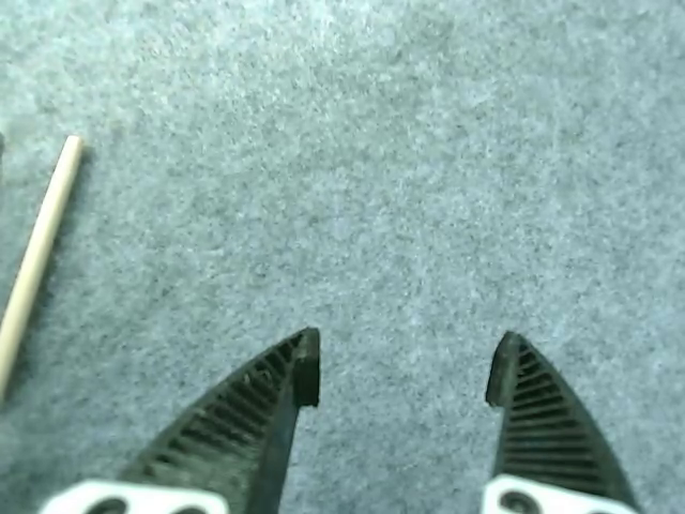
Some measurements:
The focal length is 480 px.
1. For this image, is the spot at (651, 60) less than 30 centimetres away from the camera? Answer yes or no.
yes
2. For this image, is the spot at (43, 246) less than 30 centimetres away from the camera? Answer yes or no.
yes
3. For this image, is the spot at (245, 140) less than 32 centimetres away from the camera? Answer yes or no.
yes
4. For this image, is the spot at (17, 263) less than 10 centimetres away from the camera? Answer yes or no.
no
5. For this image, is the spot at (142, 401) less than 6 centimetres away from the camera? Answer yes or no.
no
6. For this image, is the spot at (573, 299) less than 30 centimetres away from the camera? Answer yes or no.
yes
